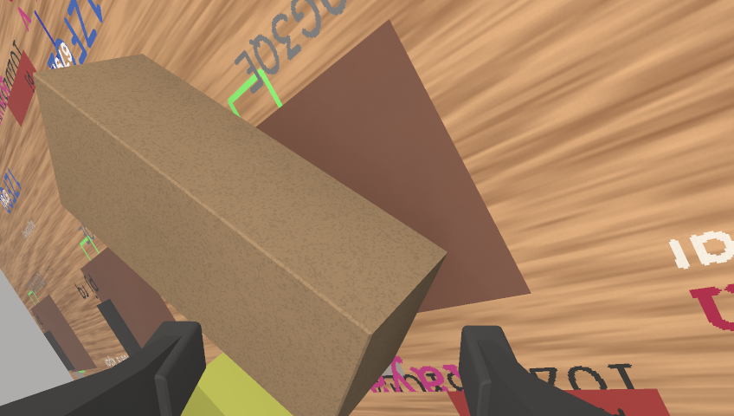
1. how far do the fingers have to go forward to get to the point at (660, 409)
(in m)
Roughly 0.027 m.
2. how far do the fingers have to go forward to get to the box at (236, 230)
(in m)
Roughly 0.050 m.
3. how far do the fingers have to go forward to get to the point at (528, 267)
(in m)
Roughly 0.048 m.
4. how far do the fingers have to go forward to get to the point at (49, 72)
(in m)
Roughly 0.115 m.
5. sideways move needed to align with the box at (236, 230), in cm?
My estimate is 3.8 cm left.
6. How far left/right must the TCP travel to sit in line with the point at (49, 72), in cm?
It's 13.8 cm left.
